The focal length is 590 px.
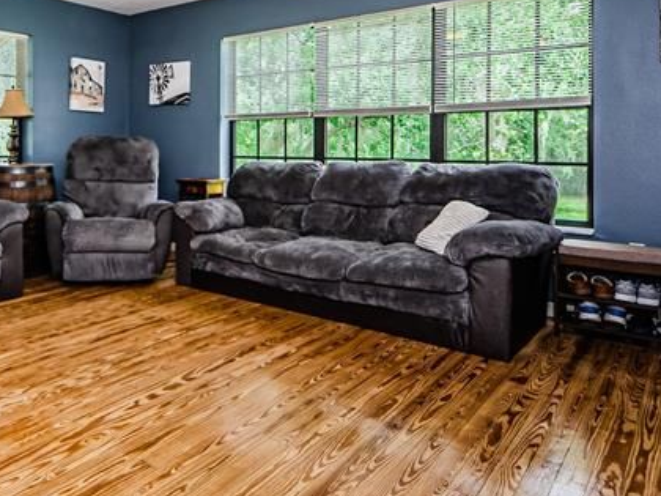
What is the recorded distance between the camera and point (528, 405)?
119 inches

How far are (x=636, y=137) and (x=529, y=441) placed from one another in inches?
96.7

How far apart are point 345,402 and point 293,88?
11.1 ft

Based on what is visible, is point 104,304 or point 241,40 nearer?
point 104,304

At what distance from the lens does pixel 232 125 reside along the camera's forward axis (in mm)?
5833

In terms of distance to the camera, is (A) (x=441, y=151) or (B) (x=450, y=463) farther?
(A) (x=441, y=151)

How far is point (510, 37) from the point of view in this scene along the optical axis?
180 inches

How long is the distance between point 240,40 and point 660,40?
127 inches

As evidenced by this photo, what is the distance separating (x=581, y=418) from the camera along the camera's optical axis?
294 centimetres

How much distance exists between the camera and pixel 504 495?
224 centimetres

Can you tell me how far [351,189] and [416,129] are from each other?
0.78m

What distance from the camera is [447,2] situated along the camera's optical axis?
4.65m

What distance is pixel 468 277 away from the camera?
361cm

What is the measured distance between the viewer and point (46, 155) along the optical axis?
530cm

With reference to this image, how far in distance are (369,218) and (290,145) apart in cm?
139

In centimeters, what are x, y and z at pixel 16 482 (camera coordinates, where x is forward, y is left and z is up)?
(185, 103, -77)

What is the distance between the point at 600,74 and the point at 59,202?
3990 millimetres

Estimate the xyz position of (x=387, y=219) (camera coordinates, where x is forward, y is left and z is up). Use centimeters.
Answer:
(451, -33, 23)

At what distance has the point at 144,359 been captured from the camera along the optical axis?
301 cm

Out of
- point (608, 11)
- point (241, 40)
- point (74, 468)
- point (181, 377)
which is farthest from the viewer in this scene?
point (241, 40)

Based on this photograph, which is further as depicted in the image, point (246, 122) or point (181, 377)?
point (246, 122)

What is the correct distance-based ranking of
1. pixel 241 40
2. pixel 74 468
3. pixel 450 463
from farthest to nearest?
pixel 241 40
pixel 450 463
pixel 74 468

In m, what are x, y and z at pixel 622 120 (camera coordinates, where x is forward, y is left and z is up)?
(4.34, -1.71, 0.85)
